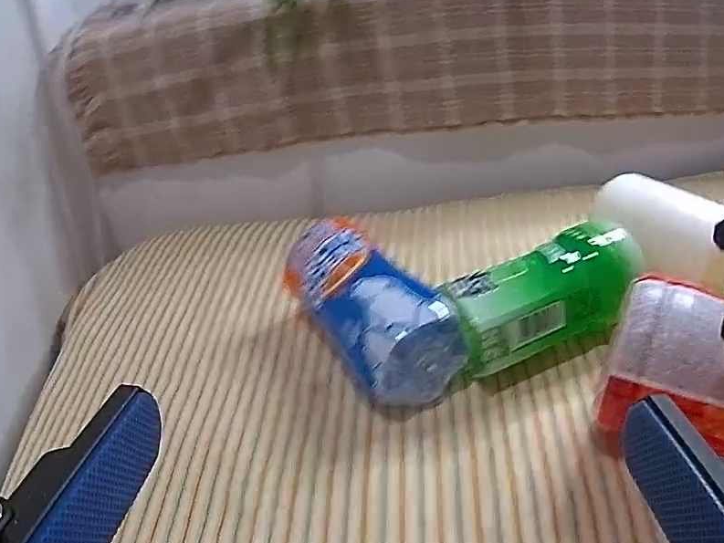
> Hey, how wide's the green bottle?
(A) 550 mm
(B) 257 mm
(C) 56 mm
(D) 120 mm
C
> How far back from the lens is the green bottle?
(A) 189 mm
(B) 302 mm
B
